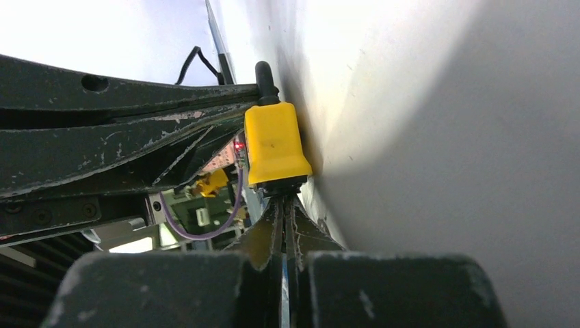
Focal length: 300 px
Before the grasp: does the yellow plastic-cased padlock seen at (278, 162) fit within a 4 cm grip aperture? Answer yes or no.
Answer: Yes.
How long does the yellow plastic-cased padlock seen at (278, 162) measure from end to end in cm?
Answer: Approx. 3.5 cm.
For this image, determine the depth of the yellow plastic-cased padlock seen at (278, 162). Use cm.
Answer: Approx. 13.0 cm.
